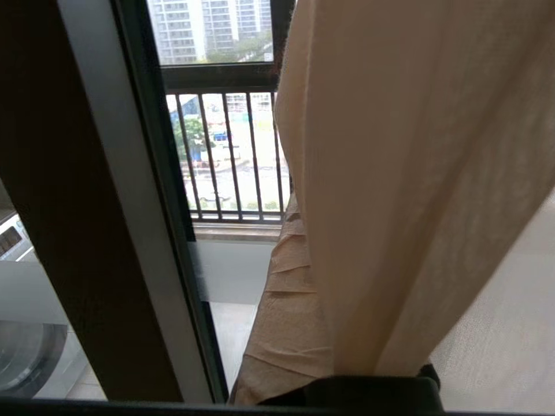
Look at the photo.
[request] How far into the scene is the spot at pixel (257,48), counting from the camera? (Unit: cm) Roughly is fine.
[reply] About 162 cm
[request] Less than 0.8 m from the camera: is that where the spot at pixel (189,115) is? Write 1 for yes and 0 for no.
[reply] 0
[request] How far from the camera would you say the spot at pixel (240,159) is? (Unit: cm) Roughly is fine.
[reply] About 185 cm
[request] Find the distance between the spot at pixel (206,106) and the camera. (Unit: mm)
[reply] About 1766 mm
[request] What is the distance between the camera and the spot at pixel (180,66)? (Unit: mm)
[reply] About 1718 mm
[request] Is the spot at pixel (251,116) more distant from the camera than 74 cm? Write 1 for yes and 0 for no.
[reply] 1
